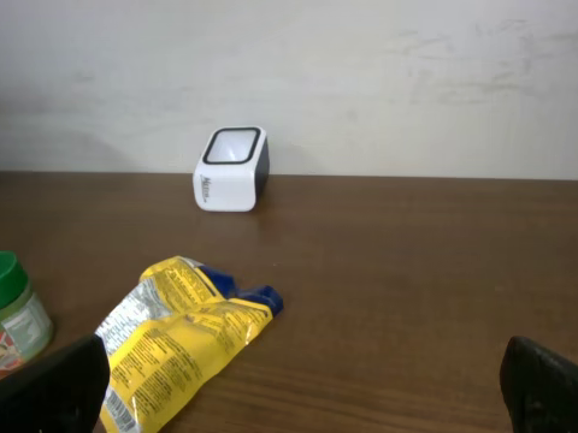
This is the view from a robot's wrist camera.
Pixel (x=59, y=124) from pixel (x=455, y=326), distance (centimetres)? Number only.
74.6
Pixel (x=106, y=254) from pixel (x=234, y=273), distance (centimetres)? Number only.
17.7
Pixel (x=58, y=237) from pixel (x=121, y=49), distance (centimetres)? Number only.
31.4
